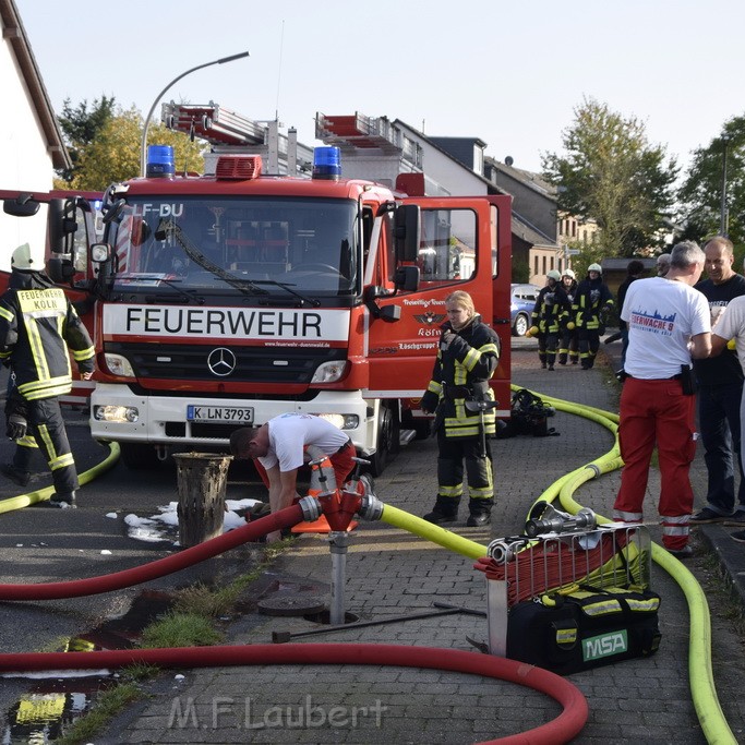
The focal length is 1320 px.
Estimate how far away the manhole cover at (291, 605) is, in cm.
687.9
